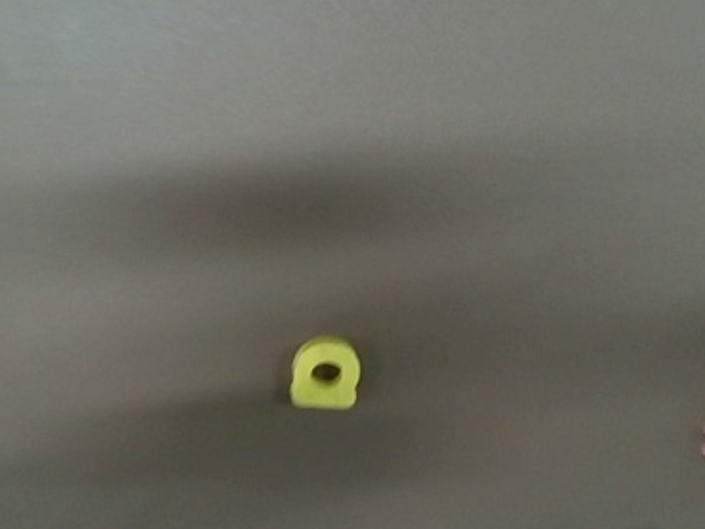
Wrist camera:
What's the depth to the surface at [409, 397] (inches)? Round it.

The camera is 11 in from the surface at [409, 397].

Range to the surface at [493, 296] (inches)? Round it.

Estimated at 11 in.

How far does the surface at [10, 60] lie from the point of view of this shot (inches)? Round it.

Somewhere near 9 in.

